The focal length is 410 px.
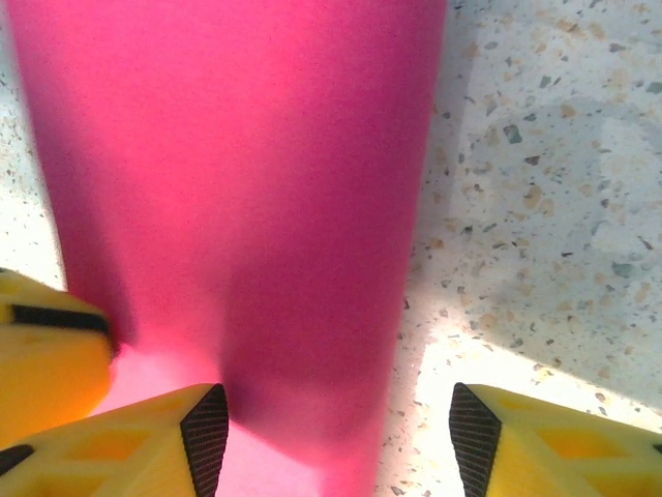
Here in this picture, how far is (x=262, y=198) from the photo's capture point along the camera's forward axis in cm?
9.0

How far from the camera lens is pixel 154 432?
6.7 cm

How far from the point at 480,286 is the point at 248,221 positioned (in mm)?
62

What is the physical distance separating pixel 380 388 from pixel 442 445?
29 mm

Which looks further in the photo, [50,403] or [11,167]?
[11,167]

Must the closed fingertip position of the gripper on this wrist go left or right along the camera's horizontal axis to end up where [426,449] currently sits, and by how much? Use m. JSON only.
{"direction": "right", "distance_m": 0.027}

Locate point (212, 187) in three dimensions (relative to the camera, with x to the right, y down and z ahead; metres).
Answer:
(-0.027, -0.015, 0.092)

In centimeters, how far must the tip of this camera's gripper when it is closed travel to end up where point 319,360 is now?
1.1

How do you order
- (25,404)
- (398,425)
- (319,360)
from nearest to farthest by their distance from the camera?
1. (25,404)
2. (319,360)
3. (398,425)

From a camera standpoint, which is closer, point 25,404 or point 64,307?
point 25,404

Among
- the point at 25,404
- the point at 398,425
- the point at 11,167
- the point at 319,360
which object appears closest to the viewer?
the point at 25,404

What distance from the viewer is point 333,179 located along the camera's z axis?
0.278 feet

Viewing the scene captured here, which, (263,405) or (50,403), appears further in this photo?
(263,405)

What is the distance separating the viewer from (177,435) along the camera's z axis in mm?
67

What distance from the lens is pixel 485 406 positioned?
75 mm

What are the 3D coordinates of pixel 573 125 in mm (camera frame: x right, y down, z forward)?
(54, -29, 90)

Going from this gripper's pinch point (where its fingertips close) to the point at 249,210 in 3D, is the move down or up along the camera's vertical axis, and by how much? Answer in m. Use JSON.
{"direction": "up", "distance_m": 0.044}

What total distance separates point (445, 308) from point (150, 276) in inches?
3.10

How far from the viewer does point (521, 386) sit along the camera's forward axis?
10.7cm

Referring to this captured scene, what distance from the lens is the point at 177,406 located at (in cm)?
7.7

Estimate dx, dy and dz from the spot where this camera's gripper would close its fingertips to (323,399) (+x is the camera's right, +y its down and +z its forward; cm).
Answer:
(-0.4, 0.3, 1.1)

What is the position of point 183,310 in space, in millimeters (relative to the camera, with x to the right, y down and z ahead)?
(-38, 15, 104)

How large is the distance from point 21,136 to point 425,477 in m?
0.206

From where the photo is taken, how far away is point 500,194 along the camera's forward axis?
0.327 ft

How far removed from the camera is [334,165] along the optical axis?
8.4cm

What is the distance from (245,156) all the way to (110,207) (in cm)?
3.9

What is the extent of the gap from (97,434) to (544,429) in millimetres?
76
